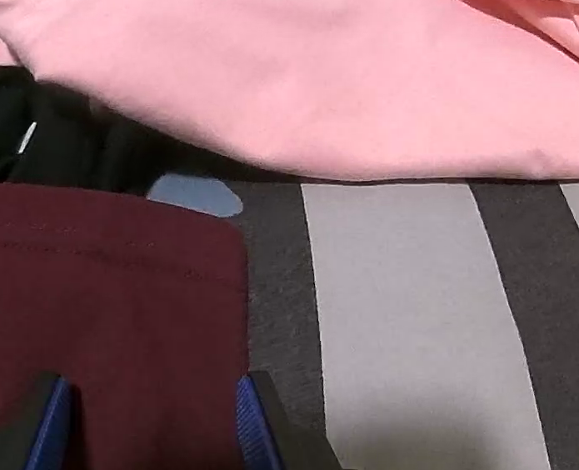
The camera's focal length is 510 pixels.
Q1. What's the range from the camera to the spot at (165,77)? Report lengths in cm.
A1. 15.6 centimeters

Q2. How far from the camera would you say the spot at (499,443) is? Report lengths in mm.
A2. 118 millimeters

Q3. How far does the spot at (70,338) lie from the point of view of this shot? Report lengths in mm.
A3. 121 millimeters

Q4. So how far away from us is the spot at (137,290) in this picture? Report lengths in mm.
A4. 132 millimeters

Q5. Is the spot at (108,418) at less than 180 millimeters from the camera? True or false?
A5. True

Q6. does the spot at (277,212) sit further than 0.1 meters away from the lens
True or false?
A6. True

